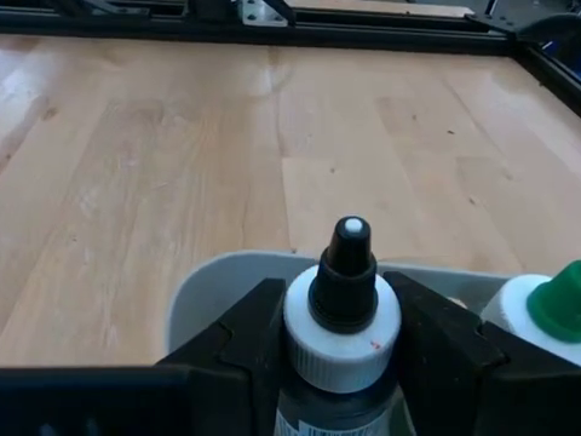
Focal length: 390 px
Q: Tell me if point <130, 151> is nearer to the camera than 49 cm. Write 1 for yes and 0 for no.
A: 1
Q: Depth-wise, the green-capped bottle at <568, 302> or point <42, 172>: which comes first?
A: The green-capped bottle at <568, 302>
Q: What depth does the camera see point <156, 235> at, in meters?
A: Approximately 0.23 m
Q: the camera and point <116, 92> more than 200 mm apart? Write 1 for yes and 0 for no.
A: 1
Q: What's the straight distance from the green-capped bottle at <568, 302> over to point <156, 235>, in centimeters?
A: Approximately 20 cm
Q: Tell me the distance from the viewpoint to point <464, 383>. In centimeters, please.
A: Approximately 6 cm
